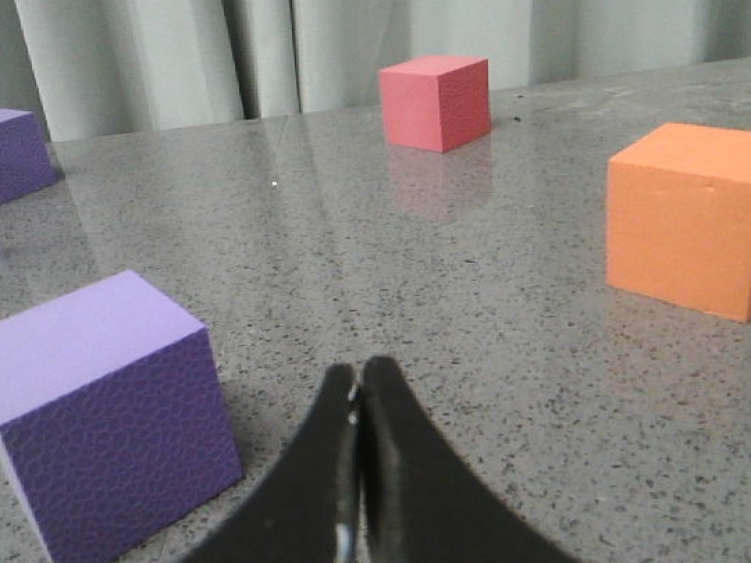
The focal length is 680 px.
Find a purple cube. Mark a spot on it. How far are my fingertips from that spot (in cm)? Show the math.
Where the fingertips would meet: at (373, 413), depth ≈ 11.7 cm
Purple cube: at (103, 413), depth ≈ 19.3 cm
Ahead = object depth - fingertip depth = 19.3 - 11.7 = 7.6 cm
Right of the fingertips ≈ -7.4 cm
Down from the fingertips ≈ 2.1 cm
Straight-line distance = sqrt(ahead^2 + right^2 + down^2) = sqrt(7.6^2 + (-7.4)^2 + 2.1^2) = 10.8 cm
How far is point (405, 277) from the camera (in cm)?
34.9
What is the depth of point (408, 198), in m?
0.447
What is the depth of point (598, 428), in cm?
23.6
